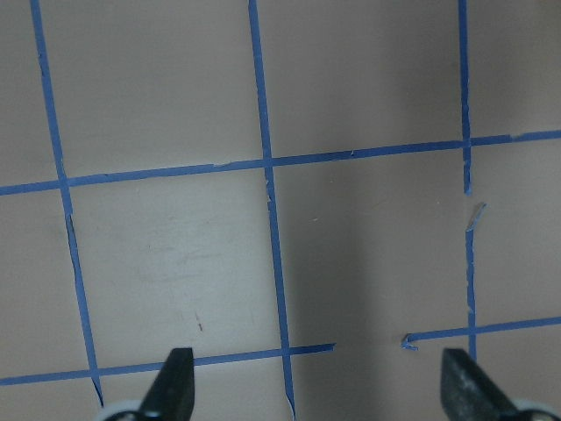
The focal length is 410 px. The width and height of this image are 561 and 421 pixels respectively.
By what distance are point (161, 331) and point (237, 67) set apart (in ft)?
1.106

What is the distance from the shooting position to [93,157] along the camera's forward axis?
477 mm

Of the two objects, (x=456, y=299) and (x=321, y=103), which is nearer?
(x=321, y=103)

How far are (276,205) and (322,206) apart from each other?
2.20 inches

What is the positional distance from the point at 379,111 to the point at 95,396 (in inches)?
19.89

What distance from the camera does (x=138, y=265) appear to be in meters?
0.497

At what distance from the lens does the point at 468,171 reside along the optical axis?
1.642 ft

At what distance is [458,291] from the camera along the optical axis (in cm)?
52.1

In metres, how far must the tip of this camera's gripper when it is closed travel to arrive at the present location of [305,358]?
0.387

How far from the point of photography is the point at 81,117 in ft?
1.542

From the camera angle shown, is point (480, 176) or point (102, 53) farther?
point (480, 176)

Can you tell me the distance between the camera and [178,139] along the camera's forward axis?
47.9cm

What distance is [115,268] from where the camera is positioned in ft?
1.627

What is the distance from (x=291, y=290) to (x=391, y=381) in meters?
0.183

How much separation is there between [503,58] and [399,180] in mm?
190

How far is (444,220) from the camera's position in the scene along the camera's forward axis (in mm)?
508

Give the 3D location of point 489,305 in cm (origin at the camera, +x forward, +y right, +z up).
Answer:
(52.6, 26.7, -12.5)

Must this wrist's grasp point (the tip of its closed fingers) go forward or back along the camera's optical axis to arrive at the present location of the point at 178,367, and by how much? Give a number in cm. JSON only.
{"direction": "back", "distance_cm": 3.1}

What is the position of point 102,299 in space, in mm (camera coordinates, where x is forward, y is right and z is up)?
(501, -224, -111)

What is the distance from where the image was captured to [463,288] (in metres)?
0.521

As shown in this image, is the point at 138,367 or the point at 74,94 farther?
the point at 138,367

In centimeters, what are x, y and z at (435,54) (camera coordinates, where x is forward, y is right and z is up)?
(47.9, 17.9, 18.4)

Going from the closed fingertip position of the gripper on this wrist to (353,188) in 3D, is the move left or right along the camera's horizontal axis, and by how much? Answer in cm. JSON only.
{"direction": "right", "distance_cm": 7.3}

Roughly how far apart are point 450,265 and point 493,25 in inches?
11.54

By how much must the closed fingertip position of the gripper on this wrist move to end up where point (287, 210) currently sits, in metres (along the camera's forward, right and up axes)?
(0.336, -0.007, 0.057)
